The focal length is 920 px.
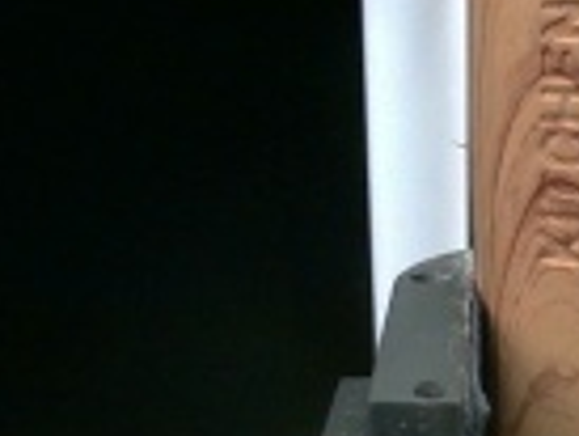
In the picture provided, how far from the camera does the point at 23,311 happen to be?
121.3 cm

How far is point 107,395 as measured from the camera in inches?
50.32

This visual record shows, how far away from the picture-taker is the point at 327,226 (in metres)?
1.375

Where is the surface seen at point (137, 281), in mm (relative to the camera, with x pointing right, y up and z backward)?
(-187, -85, -1268)

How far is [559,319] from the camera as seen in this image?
0.282ft

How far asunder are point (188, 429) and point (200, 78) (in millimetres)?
481

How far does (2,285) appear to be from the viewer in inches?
47.07

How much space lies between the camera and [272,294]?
135.7cm

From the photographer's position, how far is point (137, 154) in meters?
1.230

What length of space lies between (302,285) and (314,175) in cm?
16.2

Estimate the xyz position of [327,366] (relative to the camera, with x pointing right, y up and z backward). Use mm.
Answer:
(60, -226, -1425)

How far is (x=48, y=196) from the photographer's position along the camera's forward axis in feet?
3.930

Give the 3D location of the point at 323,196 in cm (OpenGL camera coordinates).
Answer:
(5.3, 3.0, -136.1)

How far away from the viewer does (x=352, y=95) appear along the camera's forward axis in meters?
1.346

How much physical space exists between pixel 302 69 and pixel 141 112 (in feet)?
0.728
